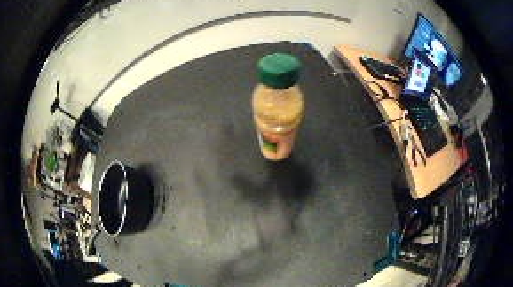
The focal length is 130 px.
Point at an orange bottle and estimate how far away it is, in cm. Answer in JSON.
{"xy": [279, 107], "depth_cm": 13.8}
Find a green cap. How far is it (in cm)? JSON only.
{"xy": [279, 68], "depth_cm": 10.5}
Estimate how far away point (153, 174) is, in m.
0.319
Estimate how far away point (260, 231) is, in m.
0.248
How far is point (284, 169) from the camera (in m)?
0.285
